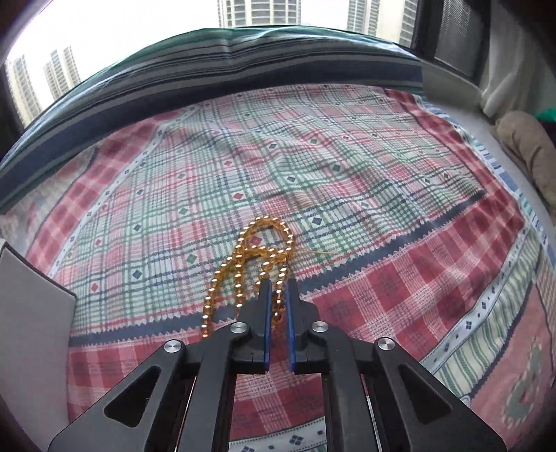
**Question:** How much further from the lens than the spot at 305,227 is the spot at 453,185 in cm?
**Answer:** Just about 3.2 centimeters.

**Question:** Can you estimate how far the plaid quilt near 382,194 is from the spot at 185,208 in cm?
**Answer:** Roughly 19.2 centimeters.

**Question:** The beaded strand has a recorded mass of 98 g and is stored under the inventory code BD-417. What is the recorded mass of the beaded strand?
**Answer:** 98 g

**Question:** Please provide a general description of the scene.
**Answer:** The view shows a bed-like surface covered with a patterned fabric, on which a beaded strand lies in a loose, folded arrangement. Dark gripper fingers with rounded tips extend into view from the bottom edge. A pale, box-like object is partly visible at the left edge.

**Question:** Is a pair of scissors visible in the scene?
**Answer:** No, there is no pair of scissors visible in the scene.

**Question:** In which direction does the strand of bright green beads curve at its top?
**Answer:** The beads are golden brown rather than bright green, and the strand arches over toward the right at its top.

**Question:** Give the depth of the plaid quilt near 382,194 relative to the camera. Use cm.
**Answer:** That's 19.1 centimeters.

